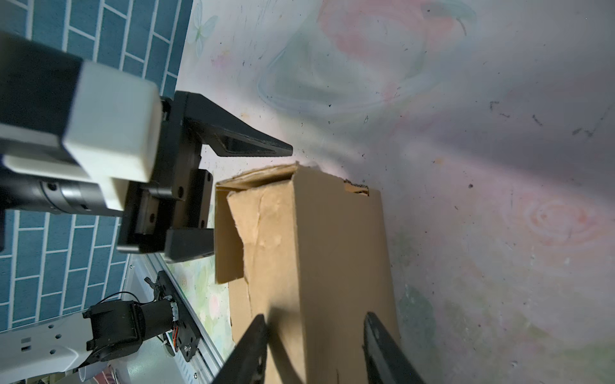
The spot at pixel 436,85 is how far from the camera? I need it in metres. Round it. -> 0.20
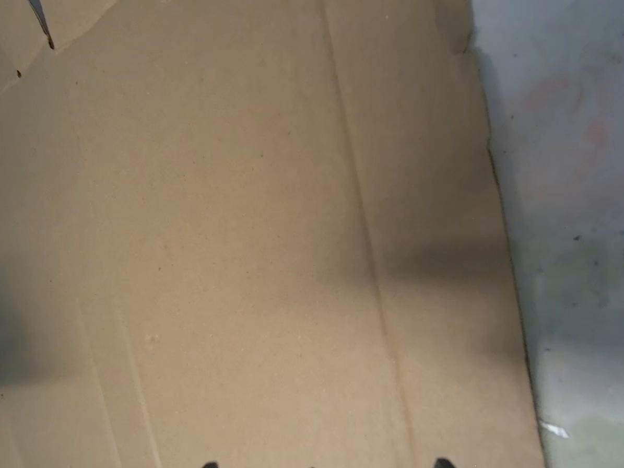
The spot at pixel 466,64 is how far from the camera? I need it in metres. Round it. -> 0.12
